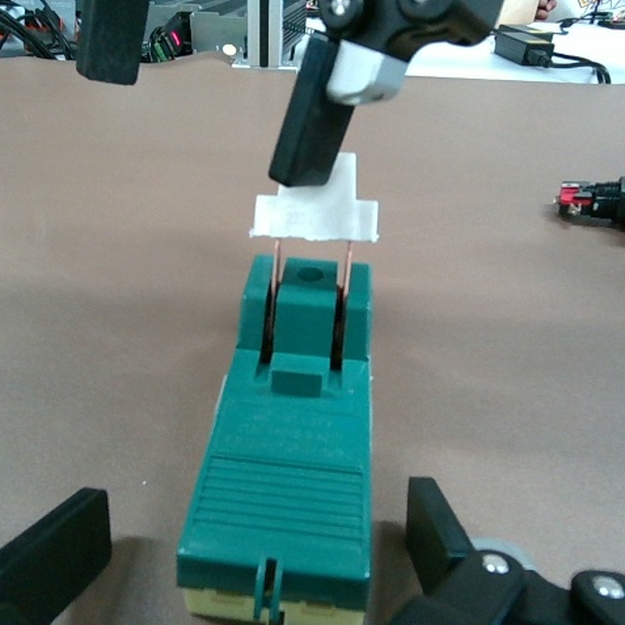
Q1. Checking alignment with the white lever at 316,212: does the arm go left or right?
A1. right

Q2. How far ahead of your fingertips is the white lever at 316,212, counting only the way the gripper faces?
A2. 8 millimetres

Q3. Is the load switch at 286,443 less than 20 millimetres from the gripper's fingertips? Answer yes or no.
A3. no

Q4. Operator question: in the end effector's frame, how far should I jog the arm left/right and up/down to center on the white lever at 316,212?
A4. 19 millimetres right; 95 millimetres up

